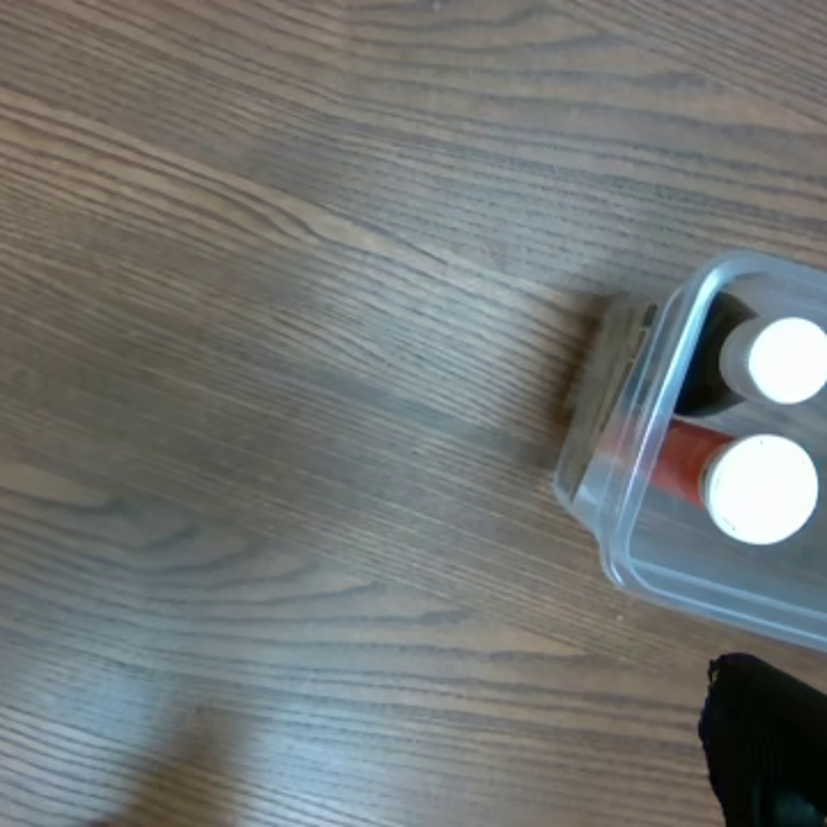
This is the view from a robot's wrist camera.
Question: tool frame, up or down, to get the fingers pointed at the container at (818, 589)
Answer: down

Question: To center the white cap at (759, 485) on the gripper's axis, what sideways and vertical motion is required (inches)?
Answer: 4.9 inches right, 1.8 inches down

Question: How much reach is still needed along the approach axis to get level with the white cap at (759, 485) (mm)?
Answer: approximately 122 millimeters

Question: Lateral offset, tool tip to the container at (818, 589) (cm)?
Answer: 24.8 centimeters right

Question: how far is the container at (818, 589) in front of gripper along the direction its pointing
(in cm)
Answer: approximately 23.8 centimeters

